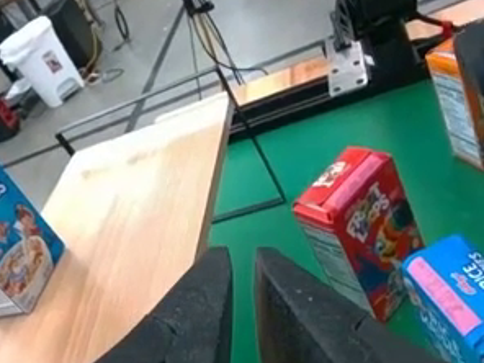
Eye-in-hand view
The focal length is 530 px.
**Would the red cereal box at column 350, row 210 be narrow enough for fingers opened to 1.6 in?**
nope

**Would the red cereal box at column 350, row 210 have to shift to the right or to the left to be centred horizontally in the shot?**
left

